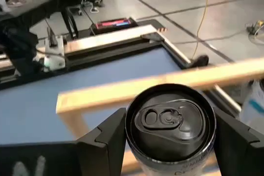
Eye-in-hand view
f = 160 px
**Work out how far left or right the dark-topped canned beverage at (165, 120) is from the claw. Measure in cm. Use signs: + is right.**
-0.3

